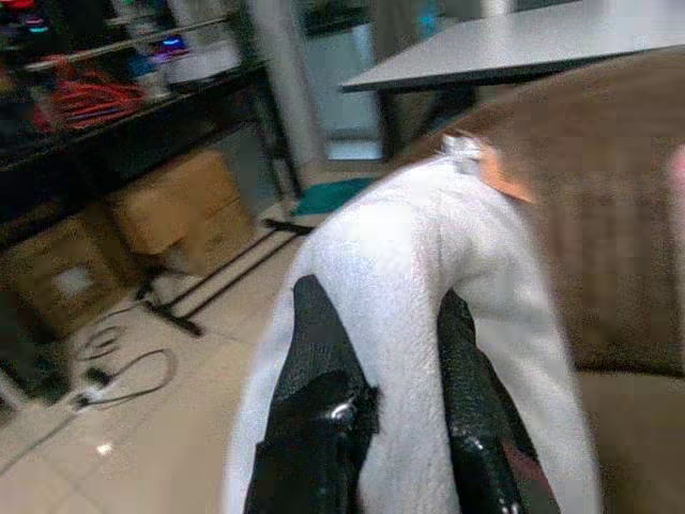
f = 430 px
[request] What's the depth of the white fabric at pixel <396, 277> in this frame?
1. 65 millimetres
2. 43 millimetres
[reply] 1
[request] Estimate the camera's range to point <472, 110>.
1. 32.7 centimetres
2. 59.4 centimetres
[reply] 2
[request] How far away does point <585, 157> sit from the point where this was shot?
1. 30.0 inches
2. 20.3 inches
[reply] 2
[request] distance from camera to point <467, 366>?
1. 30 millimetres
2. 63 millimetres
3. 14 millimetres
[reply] 2
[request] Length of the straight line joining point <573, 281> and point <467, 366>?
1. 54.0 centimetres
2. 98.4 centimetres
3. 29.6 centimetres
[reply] 1
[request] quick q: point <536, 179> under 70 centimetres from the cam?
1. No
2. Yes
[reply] 2
